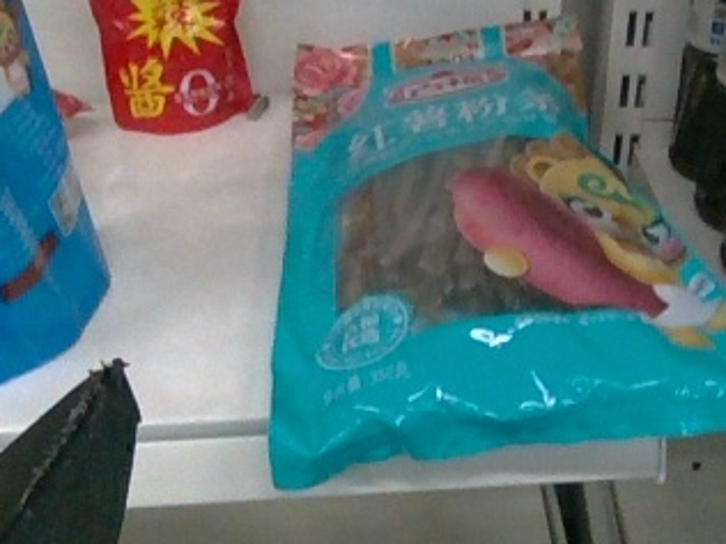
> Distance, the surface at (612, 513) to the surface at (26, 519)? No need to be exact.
Roughly 28 in
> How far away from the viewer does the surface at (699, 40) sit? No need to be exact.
Roughly 24 in
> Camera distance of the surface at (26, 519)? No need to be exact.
Roughly 3 in
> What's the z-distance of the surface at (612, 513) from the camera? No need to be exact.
Roughly 29 in
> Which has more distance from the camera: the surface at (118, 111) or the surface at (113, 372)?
The surface at (118, 111)
